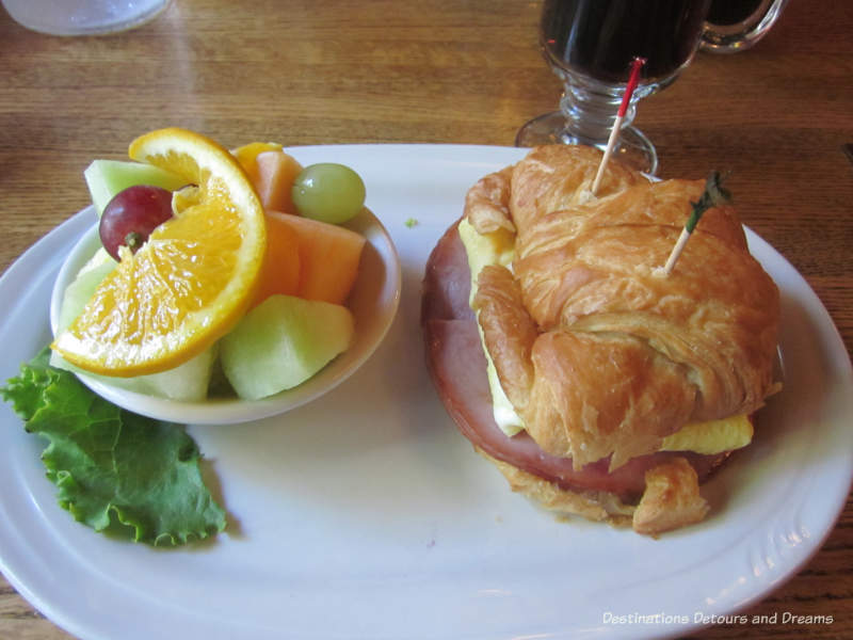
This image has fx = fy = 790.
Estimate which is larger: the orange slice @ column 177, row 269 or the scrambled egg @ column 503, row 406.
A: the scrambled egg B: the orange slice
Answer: A
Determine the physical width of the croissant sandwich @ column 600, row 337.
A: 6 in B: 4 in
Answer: B
